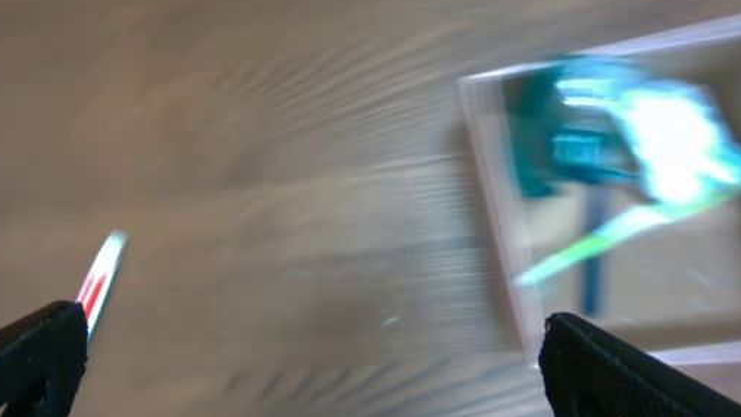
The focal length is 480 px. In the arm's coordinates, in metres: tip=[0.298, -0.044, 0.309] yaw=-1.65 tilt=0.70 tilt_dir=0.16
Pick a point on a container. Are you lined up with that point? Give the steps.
Container: at (678, 275)
Going straight down, the gripper lands at: (384, 282)
Offset right in the image ≈ 0.219 m
Offset up in the image ≈ 0.006 m
Image right, in the arm's axes = (cos(yaw), sin(yaw)) = (cos(-1.65), sin(-1.65)) = (-0.079, -0.997)
Image up, in the arm's axes = (-sin(yaw), cos(yaw)) = (0.997, -0.079)
Move = offset right × image right + offset up × image up = 0.219 × (-0.079, -0.997) + 0.006 × (0.997, -0.079) = (-0.011, -0.219) m
Target = tip + move = (0.298, -0.044) + (-0.011, -0.219) = (0.287, -0.263) m
Distance to move = √((-0.011)² + (-0.219)²) = 0.219 m
Lined up (within 0.02 m)? 0.219 ≥ 0.02, so no
